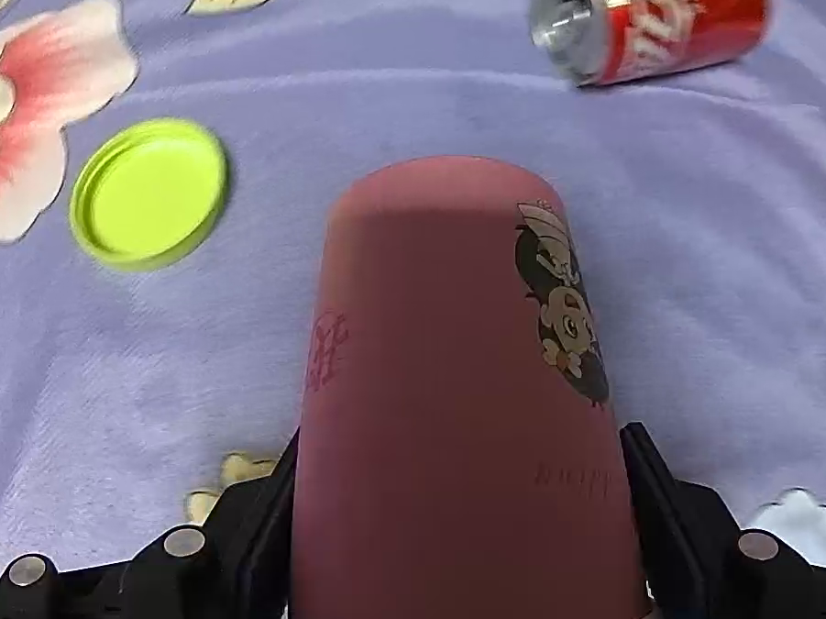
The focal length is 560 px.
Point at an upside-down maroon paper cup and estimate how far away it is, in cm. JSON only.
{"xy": [457, 425], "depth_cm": 8.0}
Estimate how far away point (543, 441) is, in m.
0.08
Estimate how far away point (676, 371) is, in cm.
17.4
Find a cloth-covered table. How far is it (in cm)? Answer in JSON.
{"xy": [27, 388], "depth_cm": 13.9}
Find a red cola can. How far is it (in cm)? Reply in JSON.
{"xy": [650, 7], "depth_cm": 17.8}
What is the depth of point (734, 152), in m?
0.21
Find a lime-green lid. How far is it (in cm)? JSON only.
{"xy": [150, 195], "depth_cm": 16.8}
